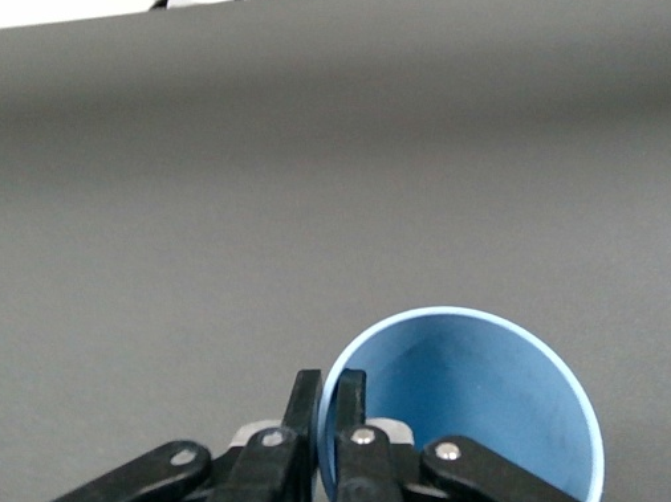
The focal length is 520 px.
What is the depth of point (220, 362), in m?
0.296
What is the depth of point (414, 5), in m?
0.459
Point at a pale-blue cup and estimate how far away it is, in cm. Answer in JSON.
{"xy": [450, 370], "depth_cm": 18.0}
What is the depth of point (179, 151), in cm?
37.6
